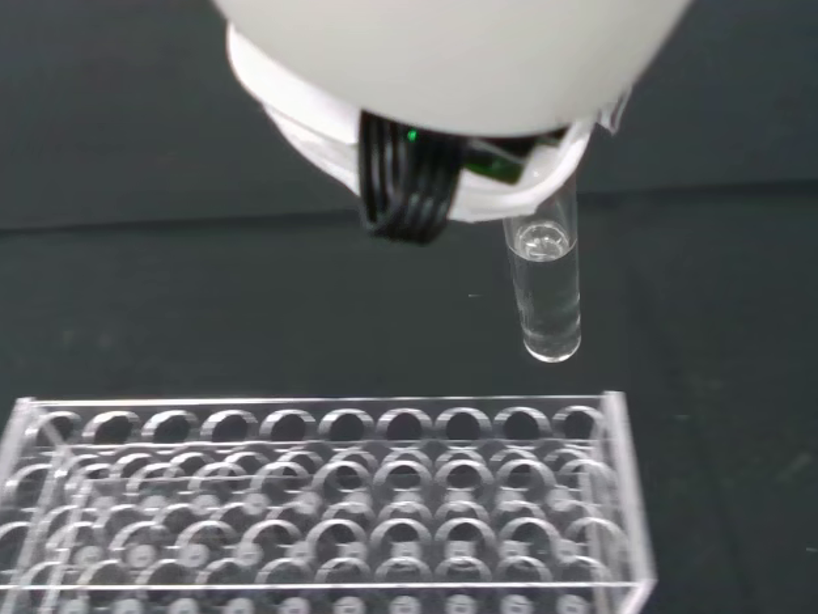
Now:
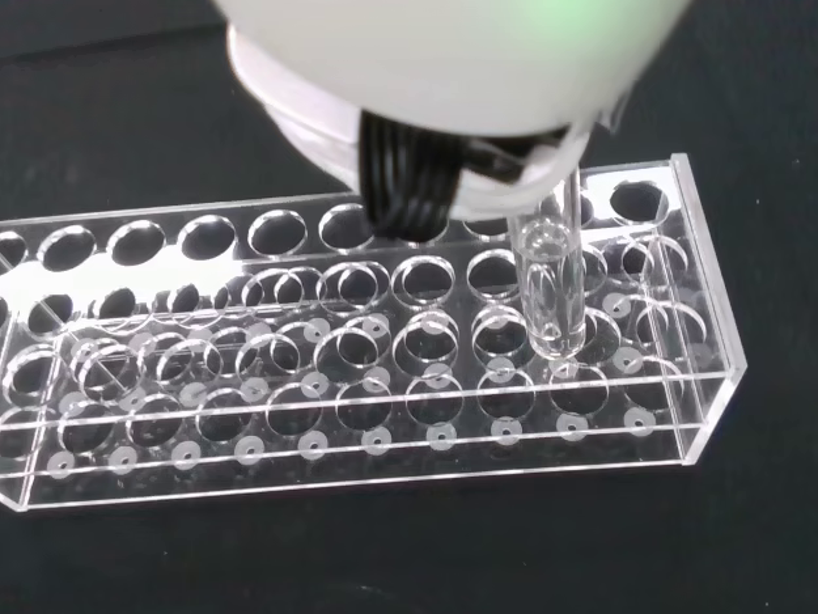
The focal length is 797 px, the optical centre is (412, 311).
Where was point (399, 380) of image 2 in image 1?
[375, 558]
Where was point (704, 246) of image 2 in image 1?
[627, 475]
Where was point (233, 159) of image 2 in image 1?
[245, 342]
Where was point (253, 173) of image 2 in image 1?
[261, 357]
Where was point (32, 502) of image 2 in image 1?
out of view
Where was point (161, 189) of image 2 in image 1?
[181, 364]
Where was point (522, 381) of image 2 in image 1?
[477, 570]
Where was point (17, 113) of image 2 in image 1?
[60, 284]
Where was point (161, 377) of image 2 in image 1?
[170, 540]
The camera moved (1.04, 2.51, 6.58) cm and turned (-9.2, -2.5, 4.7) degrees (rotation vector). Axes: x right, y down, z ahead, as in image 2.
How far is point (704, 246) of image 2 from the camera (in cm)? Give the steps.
In image 1: (627, 475)
Lens distortion: small
Corrected for the turn = (627, 475) rotated by (9.2, 2.5, -4.7) degrees = (668, 327)
Shift in y = 327 − 246 = 81 px
Pixels from centre = 327 − 311 = 16 px
Depth = (focal length × move down − pixels from centre × move ahead) ÷ shift = (797 × 2.51 − 16 × 6.58) ÷ 81 = (2000.47 − 105.28) ÷ 81 = 1895.19 ÷ 81 = 23.4 cm
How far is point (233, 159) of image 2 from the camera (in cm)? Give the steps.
In image 1: (245, 342)
Lens distortion: small
Corrected for the turn = (245, 342) rotated by (9.2, 2.5, -4.7) degrees = (278, 226)
Shift in y = 226 − 159 = 67 px
Pixels from centre = 226 − 311 = -85 px
Depth = (focal length × move down − pixels from centre × move ahead) ÷ shift = (797 × 2.51 − (-85) × 6.58) ÷ 67 = (2000.47 − (-559.3)) ÷ 67 = 2559.77 ÷ 67 = 38.2 cm
